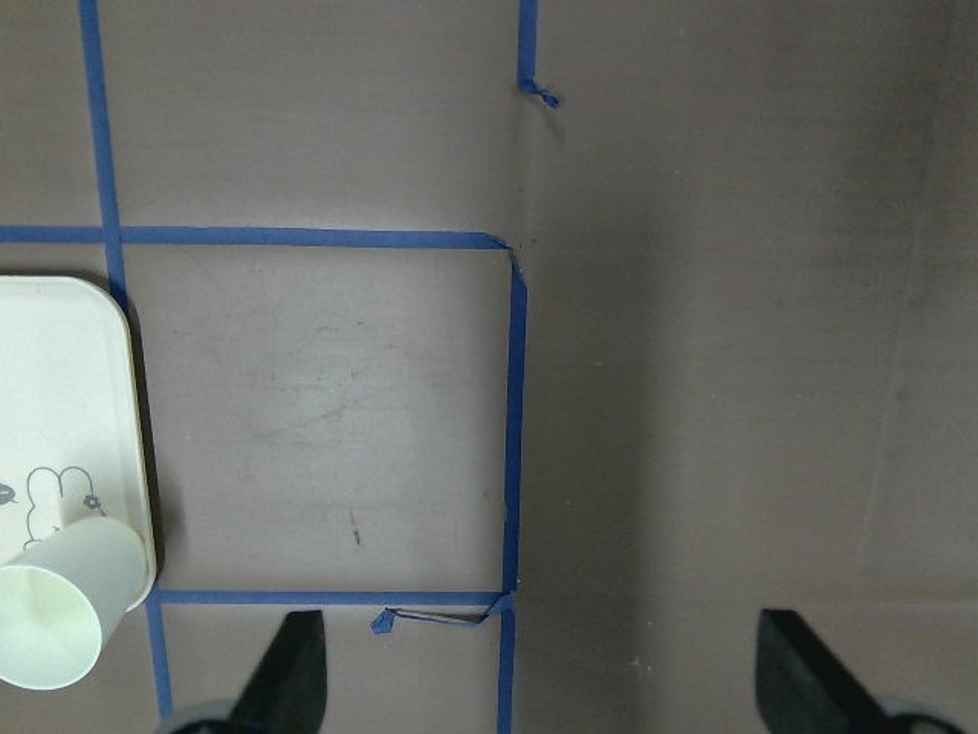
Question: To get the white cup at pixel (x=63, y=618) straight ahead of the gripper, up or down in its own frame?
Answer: down

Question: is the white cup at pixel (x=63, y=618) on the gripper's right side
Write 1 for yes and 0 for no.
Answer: 0

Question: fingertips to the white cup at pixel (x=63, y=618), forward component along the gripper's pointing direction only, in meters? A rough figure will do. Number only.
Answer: 0.26

